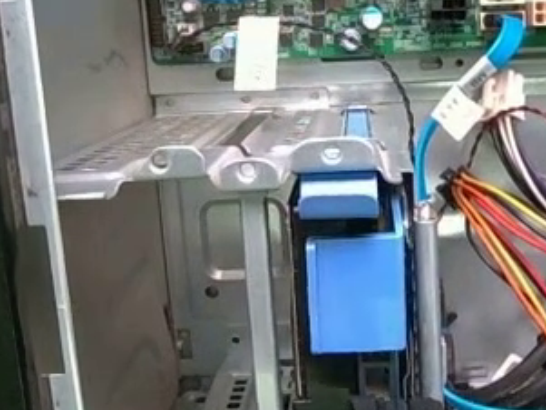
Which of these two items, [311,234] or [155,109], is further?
[155,109]

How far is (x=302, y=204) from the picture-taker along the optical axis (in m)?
0.148

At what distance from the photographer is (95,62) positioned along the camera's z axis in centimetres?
24.4

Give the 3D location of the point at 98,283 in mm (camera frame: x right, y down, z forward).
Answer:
(-55, 25, 241)

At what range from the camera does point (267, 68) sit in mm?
223

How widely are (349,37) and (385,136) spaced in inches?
1.75

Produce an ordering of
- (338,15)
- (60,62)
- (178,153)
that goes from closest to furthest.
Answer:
(178,153), (60,62), (338,15)

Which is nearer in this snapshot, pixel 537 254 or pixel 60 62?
pixel 60 62

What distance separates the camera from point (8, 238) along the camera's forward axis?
5.77 inches

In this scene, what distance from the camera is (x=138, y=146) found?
0.673ft

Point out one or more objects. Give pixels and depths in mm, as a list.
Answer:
- disk (360,283): 155 mm

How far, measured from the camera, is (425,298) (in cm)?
16.6

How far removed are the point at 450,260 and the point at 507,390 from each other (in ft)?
0.248

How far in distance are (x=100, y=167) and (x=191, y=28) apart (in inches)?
4.81

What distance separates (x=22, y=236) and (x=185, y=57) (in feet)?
0.508

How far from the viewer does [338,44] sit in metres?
0.280

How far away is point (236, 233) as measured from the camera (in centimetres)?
31.9

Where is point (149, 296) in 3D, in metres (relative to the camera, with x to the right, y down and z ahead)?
(-0.048, 0.036, 0.293)
